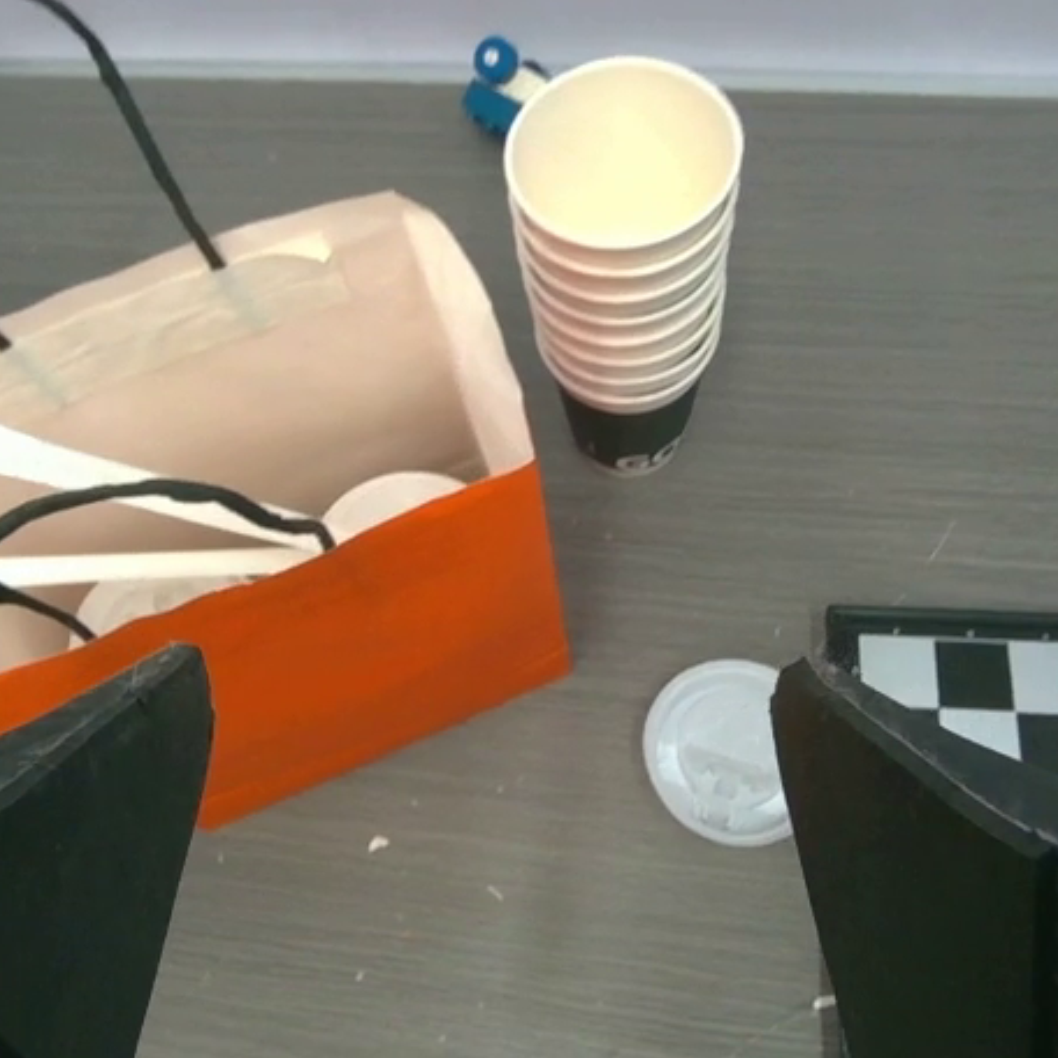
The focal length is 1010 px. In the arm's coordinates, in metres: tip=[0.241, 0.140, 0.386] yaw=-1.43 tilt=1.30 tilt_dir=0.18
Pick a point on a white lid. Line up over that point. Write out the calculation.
White lid: at (708, 732)
Going straight down, the gripper lands at: (602, 904)
Error right in the image: about 0.057 m
Error up in the image: about 0.081 m
Image right, in the arm's axes = (cos(yaw), sin(yaw)) = (cos(-1.43), sin(-1.43)) = (0.140, -0.990)
Image up, in the arm's axes = (-sin(yaw), cos(yaw)) = (0.990, 0.140)
Move = error right * image right + error up * image up = 0.057 * (0.140, -0.990) + 0.081 * (0.990, 0.140) = (0.088, -0.045) m
Goal = tip + move = (0.241, 0.140) + (0.088, -0.045) = (0.329, 0.095) m
Distance to move = sqrt(0.088^2 + (-0.045)^2) = 0.099 m
Lined up to begin with (within 0.02 m)? 0.099 >= 0.02, so no
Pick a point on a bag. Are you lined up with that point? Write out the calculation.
Bag: at (279, 365)
Going straight down, the gripper lands at: (602, 904)
Error right in the image: about -0.109 m
Error up in the image: about 0.182 m
Image right, in the arm's axes = (cos(yaw), sin(yaw)) = (cos(-1.43), sin(-1.43)) = (0.140, -0.990)
Image up, in the arm's axes = (-sin(yaw), cos(yaw)) = (0.990, 0.140)
Move = error right * image right + error up * image up = -0.109 * (0.140, -0.990) + 0.182 * (0.990, 0.140) = (0.165, 0.133) m
Goal = tip + move = (0.241, 0.140) + (0.165, 0.133) = (0.406, 0.273) m
Distance to move = sqrt(0.165^2 + 0.133^2) = 0.212 m
Lined up (within 0.02 m)? 0.212 >= 0.02, so no
